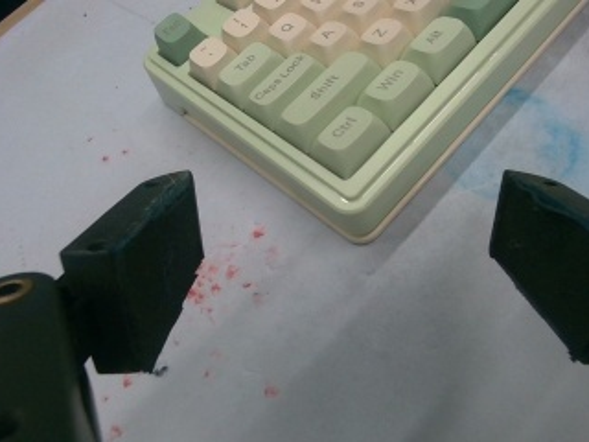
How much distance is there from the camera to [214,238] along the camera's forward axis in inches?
6.46

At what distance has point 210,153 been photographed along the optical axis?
18.9cm

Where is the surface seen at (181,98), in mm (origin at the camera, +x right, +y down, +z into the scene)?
(-50, -54, 181)

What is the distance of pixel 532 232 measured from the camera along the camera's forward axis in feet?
0.275

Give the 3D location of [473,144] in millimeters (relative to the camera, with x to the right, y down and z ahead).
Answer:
(66, -28, 141)

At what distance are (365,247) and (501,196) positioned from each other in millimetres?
53

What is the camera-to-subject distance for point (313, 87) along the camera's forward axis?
0.463 ft

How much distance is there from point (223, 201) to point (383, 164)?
0.247ft

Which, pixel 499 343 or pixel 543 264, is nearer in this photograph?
pixel 543 264

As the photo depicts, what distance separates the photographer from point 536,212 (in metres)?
0.082

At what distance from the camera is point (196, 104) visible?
0.553ft

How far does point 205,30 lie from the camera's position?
0.187 metres

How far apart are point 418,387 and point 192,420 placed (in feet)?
0.240

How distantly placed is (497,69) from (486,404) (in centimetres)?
10.8

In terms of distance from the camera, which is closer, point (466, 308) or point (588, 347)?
point (588, 347)

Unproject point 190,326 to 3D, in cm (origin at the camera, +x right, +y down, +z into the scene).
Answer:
(-3.7, 3.9, 14.8)

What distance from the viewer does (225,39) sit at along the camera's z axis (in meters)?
0.170

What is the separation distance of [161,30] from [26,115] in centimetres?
14.5

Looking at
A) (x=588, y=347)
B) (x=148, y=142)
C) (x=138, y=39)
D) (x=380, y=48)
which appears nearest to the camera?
(x=588, y=347)

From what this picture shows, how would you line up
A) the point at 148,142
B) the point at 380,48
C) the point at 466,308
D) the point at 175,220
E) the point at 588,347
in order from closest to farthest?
the point at 588,347 < the point at 175,220 < the point at 466,308 < the point at 380,48 < the point at 148,142

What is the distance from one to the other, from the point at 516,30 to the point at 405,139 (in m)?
0.059

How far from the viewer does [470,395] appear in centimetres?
10.5

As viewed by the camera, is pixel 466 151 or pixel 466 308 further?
pixel 466 151
